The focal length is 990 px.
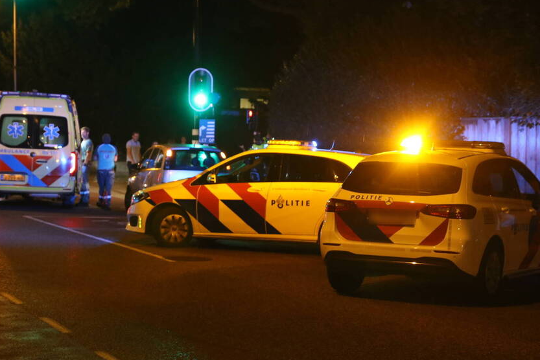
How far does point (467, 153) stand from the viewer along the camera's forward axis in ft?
32.7

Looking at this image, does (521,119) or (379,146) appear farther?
(379,146)

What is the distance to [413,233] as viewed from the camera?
935 cm

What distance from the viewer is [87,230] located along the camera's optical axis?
16429mm

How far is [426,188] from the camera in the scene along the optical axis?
9.52 m

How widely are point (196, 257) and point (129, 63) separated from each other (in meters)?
36.6

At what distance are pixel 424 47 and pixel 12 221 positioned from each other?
9.01 metres

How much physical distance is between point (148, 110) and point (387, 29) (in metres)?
28.1

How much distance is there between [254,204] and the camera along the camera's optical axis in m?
13.3

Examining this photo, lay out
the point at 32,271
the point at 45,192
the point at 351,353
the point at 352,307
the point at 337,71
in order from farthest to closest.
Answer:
1. the point at 337,71
2. the point at 45,192
3. the point at 32,271
4. the point at 352,307
5. the point at 351,353

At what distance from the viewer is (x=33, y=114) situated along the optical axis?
21.1 meters

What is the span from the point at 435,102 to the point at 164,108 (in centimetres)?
3128

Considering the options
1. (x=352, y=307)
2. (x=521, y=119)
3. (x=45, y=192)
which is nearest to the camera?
(x=352, y=307)

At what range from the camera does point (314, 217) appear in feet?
42.6

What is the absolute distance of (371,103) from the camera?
22.4 meters

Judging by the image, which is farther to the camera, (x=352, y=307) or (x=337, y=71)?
(x=337, y=71)

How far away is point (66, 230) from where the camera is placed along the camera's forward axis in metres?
16.2

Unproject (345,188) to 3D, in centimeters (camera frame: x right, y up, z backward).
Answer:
(76, -8, -1003)

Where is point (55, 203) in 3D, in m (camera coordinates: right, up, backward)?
(-5.02, -0.55, -23.32)

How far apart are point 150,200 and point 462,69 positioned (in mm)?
7585

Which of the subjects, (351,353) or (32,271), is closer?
(351,353)

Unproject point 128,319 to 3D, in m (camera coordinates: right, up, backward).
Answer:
(-1.22, -1.20, -8.56)

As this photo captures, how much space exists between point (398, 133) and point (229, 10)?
75.1 feet
